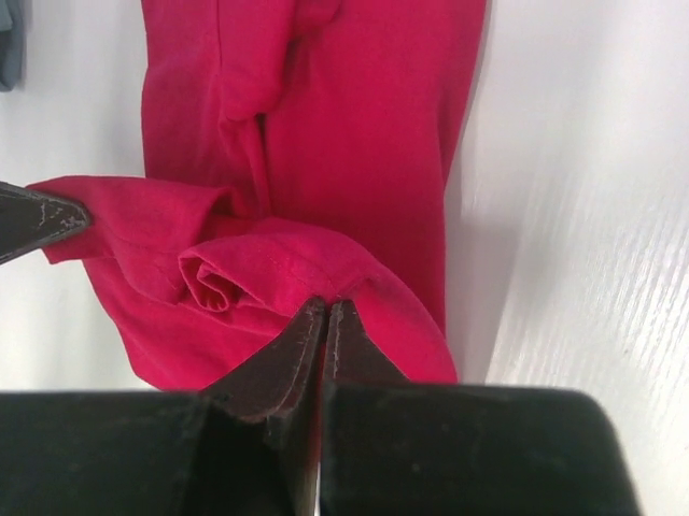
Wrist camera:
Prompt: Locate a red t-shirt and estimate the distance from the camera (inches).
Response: <342, 129>, 8.7 in

